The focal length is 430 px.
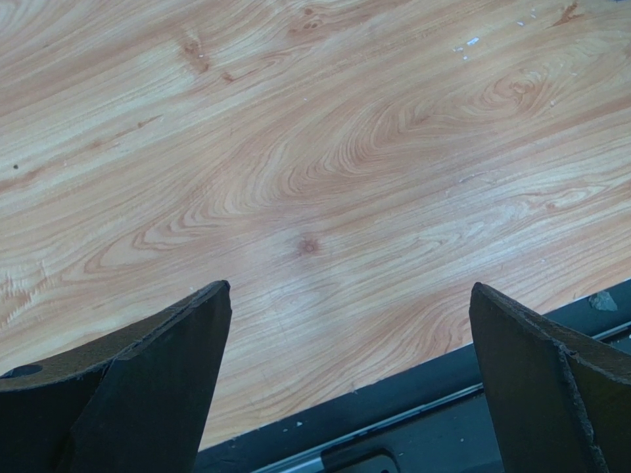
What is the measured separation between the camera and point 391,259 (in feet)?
1.053

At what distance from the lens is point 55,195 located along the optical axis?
1.138 feet

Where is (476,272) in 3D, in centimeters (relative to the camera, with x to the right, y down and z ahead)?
(12.2, 2.7, 31.4)

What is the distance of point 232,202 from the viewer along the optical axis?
33.3 cm

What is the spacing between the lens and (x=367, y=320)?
324mm

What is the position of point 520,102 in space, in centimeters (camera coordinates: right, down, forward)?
(15.4, -10.1, 30.8)

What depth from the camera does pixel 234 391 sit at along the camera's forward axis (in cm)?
33.5

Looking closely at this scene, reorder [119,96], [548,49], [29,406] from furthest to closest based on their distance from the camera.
[119,96] → [548,49] → [29,406]

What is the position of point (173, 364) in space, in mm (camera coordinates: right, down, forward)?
(-33, 30, 103)

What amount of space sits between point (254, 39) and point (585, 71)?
0.251 meters

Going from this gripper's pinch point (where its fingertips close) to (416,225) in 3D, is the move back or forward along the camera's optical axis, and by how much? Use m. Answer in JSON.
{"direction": "forward", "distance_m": 0.170}

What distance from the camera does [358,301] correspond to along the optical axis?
1.063ft

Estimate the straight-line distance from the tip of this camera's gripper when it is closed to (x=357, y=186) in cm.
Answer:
18.4

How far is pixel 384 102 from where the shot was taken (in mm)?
319

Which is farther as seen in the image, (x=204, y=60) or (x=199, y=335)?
(x=204, y=60)

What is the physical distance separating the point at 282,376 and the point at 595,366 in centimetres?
28.2

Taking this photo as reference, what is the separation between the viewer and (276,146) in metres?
0.328

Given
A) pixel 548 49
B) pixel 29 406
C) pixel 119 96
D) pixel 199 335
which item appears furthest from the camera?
pixel 119 96

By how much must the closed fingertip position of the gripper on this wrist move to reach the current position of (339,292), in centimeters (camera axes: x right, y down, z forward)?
(0.6, 2.2, 17.7)

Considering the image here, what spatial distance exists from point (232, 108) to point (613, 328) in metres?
0.341

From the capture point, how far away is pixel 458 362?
32.0cm

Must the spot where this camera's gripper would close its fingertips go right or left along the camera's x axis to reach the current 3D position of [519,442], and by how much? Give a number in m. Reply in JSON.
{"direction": "right", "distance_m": 0.038}

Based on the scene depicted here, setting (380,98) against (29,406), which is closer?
(29,406)

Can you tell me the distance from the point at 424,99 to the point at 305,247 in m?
0.144

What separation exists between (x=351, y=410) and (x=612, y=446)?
0.285 m

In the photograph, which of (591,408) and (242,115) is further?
(242,115)

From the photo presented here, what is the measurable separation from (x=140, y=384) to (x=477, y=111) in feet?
0.985
